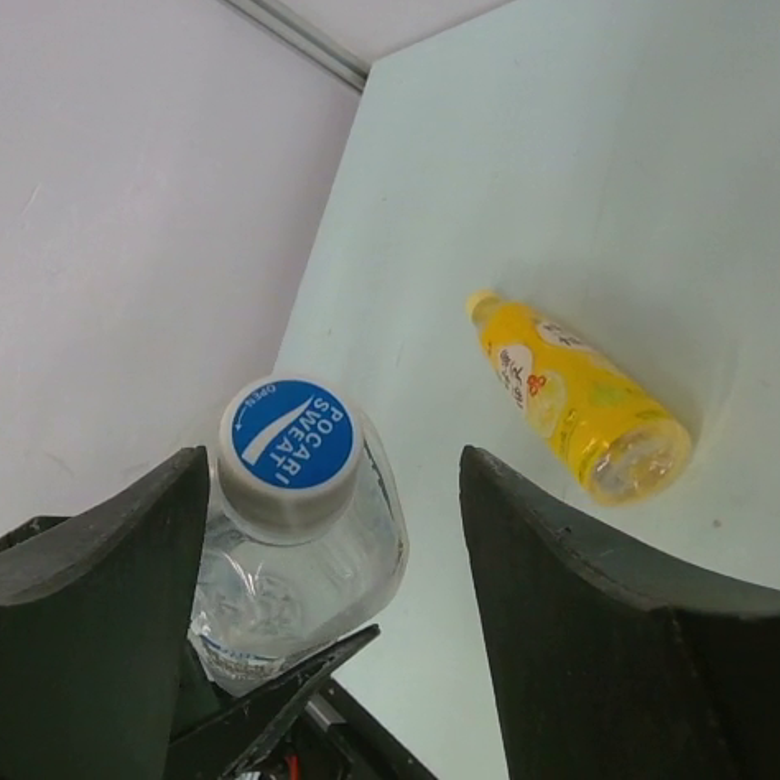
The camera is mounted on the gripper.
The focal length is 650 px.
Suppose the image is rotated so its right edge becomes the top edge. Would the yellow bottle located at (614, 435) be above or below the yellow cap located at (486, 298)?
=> Above
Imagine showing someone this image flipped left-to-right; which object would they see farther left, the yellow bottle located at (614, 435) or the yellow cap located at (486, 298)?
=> The yellow bottle
